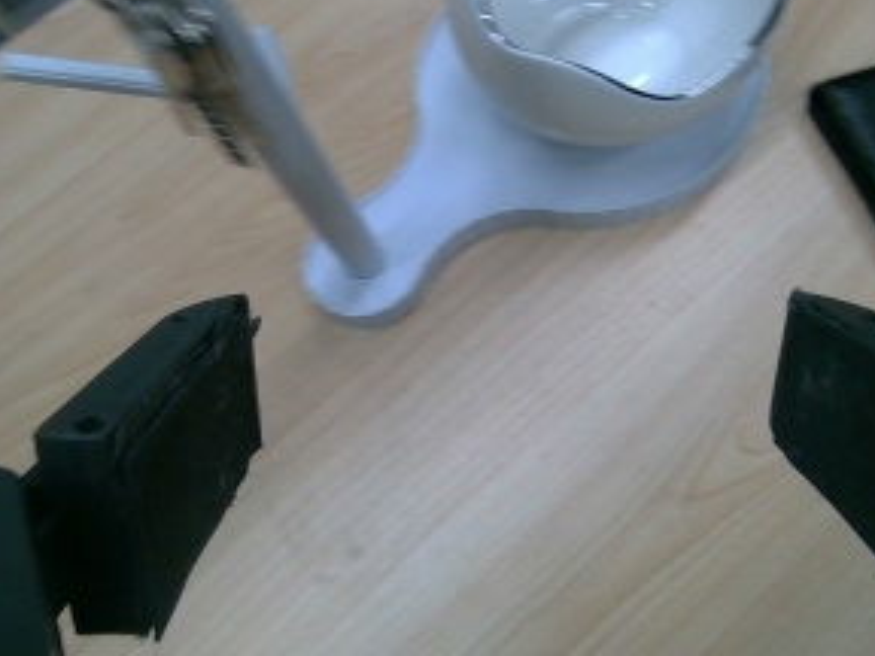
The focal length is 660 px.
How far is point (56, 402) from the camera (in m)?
0.313
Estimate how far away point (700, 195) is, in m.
0.295
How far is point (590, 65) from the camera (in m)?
0.315
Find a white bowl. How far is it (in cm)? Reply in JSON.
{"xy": [615, 19], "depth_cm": 31.9}
